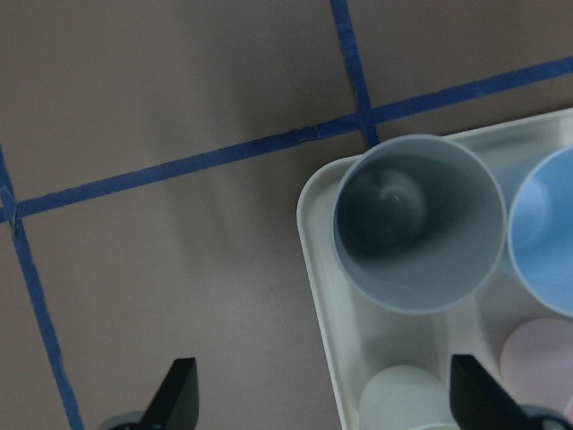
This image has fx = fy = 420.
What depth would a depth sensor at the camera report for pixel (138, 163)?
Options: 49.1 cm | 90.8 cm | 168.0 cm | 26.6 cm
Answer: 26.6 cm
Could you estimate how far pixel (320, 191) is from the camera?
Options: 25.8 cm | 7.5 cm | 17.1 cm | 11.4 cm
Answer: 25.8 cm
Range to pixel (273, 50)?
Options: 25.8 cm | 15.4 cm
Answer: 25.8 cm
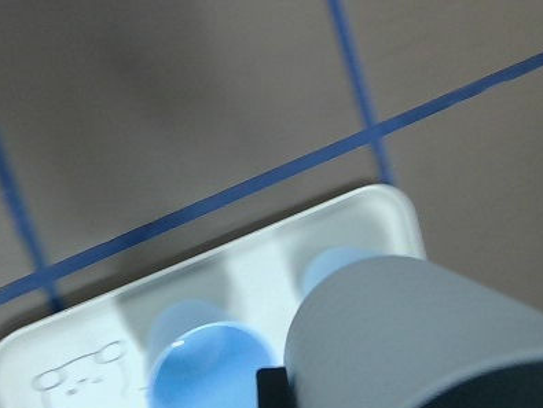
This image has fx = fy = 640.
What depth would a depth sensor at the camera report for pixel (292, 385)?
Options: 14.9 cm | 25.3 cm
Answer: 14.9 cm
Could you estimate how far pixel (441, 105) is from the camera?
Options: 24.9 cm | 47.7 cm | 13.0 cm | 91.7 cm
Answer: 47.7 cm
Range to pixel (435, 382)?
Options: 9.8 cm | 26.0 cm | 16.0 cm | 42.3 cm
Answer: 9.8 cm
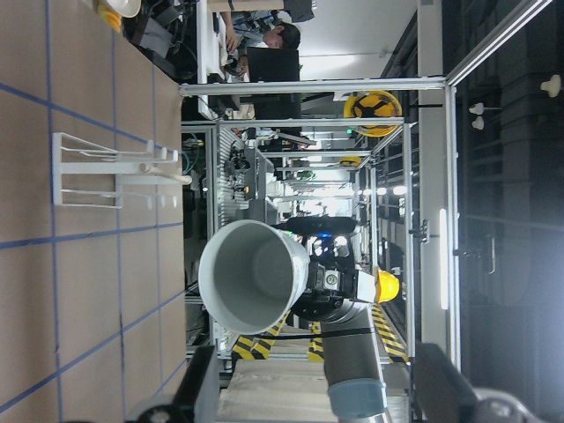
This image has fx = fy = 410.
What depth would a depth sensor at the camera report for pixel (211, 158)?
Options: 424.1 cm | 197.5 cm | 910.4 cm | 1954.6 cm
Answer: 197.5 cm
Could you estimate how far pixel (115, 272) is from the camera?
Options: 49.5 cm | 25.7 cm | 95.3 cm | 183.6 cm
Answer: 95.3 cm
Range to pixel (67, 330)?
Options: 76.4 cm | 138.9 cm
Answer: 76.4 cm
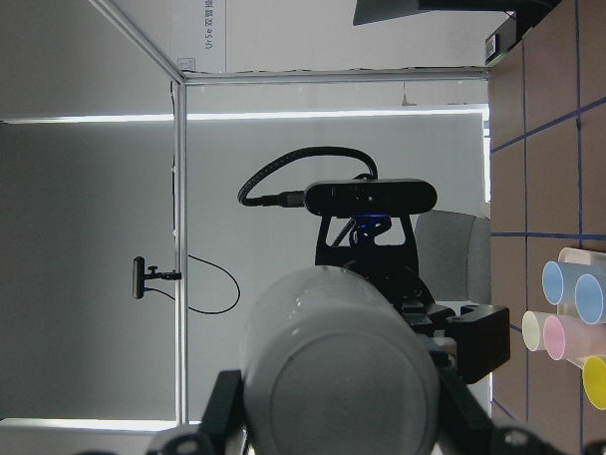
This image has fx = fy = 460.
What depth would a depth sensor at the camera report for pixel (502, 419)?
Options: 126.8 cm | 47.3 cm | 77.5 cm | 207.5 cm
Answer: 126.8 cm
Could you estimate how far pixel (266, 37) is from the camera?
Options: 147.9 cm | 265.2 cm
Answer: 265.2 cm
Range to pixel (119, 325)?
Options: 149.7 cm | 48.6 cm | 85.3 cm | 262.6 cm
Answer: 262.6 cm
